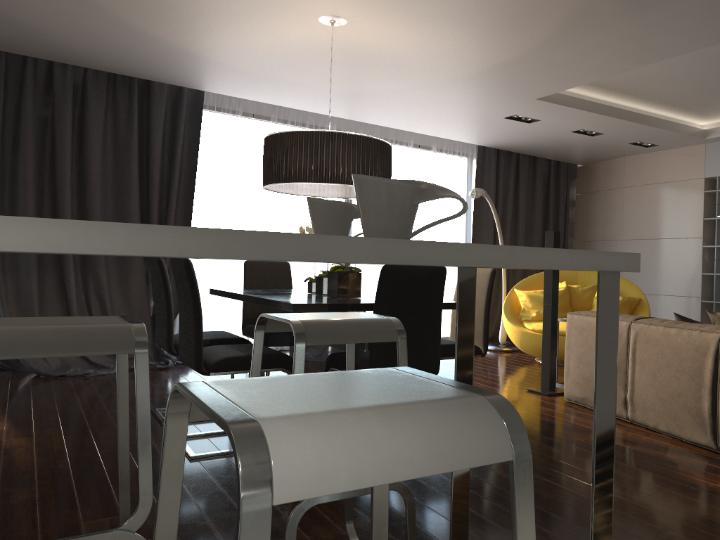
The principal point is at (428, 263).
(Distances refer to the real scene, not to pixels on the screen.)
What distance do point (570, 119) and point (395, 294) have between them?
403cm

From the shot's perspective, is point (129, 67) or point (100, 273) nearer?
point (129, 67)

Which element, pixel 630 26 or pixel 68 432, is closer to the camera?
pixel 68 432

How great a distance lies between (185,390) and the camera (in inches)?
29.3

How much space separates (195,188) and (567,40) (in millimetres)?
3808

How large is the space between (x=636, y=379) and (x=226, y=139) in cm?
457

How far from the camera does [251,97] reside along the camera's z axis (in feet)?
19.1

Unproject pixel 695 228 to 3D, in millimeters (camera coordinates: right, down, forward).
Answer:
(3153, -413, 7303)

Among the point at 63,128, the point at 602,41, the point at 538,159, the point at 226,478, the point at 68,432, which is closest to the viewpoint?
the point at 226,478

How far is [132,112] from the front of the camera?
18.0 feet

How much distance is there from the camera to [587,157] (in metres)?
8.37

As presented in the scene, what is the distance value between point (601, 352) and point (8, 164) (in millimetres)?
5362

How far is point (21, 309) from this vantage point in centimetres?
492

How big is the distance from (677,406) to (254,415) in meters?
3.35

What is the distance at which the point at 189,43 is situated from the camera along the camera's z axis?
443 cm

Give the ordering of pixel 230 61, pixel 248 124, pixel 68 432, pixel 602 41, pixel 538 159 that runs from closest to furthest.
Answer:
1. pixel 68 432
2. pixel 602 41
3. pixel 230 61
4. pixel 248 124
5. pixel 538 159

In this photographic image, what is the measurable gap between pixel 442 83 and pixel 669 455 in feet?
11.1

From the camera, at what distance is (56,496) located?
2.45 m

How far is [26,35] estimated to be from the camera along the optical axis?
4.36 meters

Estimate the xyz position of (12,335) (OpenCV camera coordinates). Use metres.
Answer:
(-0.89, 0.15, 1.32)

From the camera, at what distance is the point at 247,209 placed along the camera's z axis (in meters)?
6.39

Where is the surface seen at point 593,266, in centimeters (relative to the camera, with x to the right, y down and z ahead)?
(33, 1, 124)

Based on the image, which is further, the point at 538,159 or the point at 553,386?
the point at 538,159
